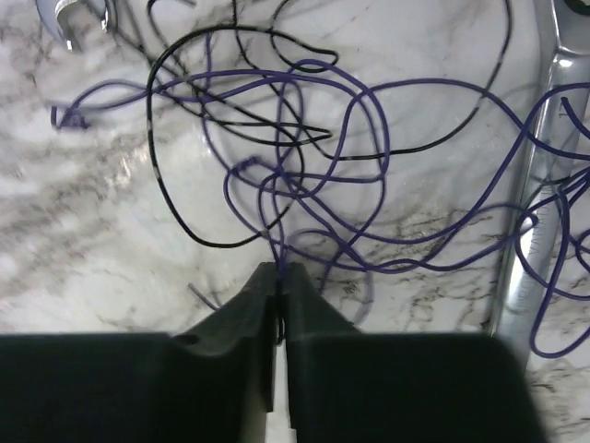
To line up with the silver wrench at pixel x=562, y=18, the gripper must shift right.
In the gripper's forward direction, the gap from the tips to the silver wrench at pixel x=562, y=18 measures 0.053 metres.
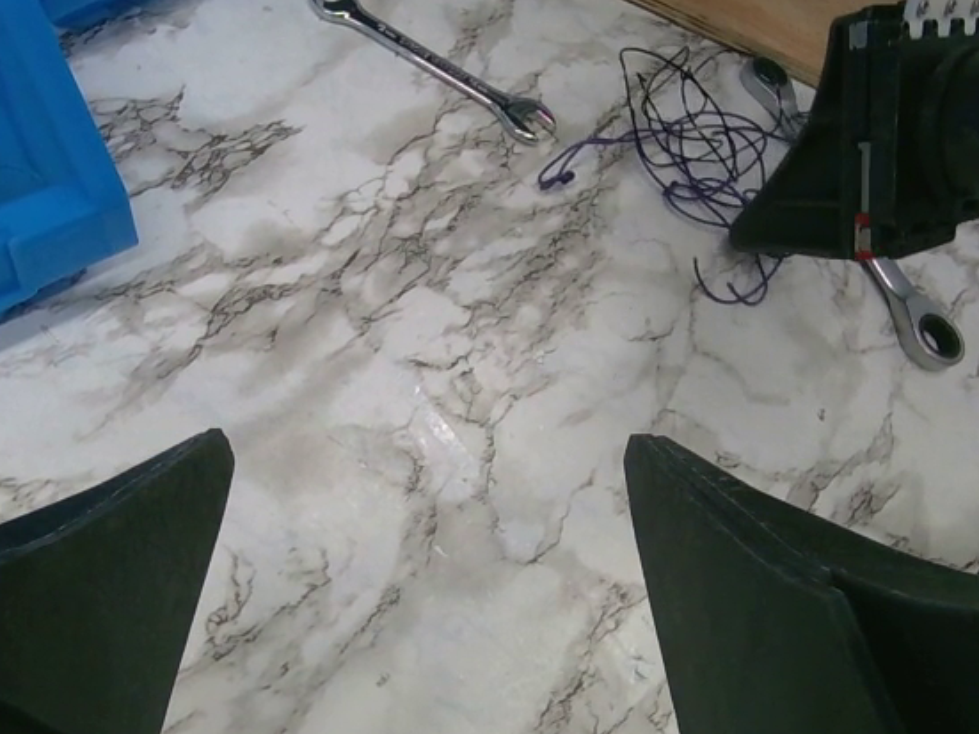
To line up with the silver wrench at pixel x=517, y=111, the gripper must shift right.
In the gripper's forward direction, the gap from the tips to the silver wrench at pixel x=517, y=111 measures 0.273 metres.
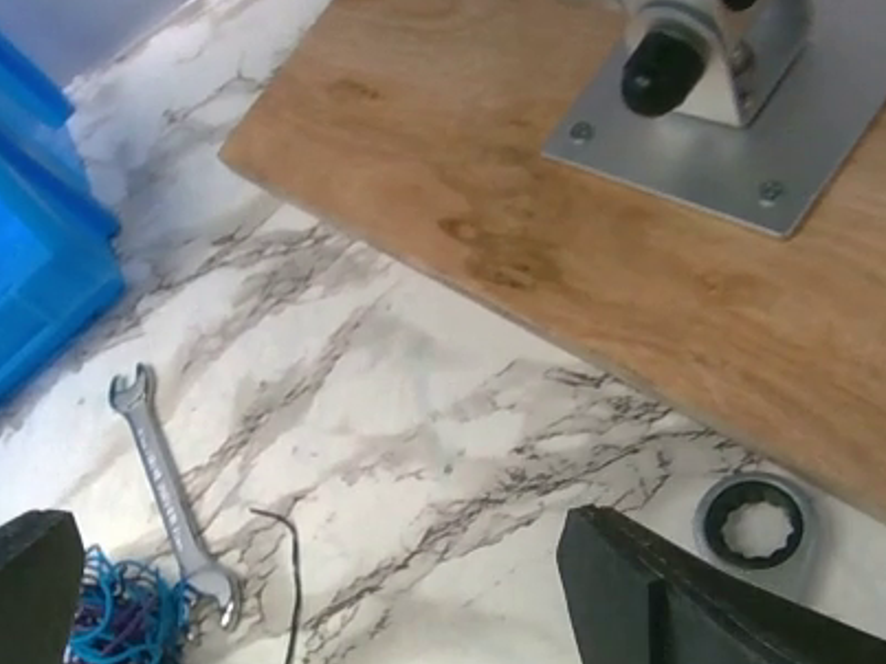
To line up with the silver wrench at pixel x=207, y=577, the gripper must shift left.
In the gripper's forward direction, the gap from the tips to the silver wrench at pixel x=207, y=577 measures 0.092 metres.
